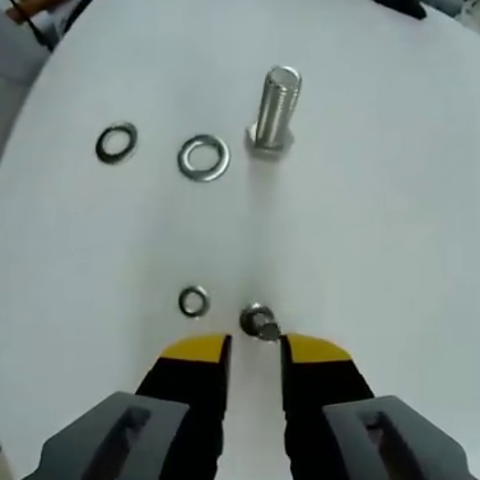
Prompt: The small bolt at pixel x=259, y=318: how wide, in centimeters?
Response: ~2 cm

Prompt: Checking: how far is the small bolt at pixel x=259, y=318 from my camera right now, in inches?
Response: ~6 in

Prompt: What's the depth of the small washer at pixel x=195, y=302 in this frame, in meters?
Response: ~0.15 m

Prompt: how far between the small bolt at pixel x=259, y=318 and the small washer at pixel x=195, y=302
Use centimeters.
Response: ~4 cm

